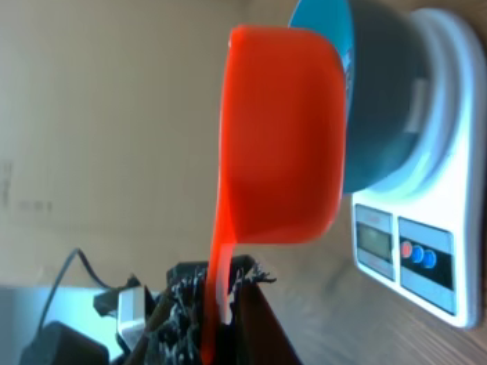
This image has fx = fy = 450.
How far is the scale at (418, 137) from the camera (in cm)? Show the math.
Real span: about 21.3 cm
Edge pixels: (378, 3), (464, 327)
Apparent span = sqrt((464 - 378)^2 + (327 - 3)^2) = 335 px
Depth = focal length * real span / apparent span = 450 * 21.3 / 335 = 28.6 cm
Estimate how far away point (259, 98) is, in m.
0.09
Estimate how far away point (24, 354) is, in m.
0.41
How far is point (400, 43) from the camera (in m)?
0.28
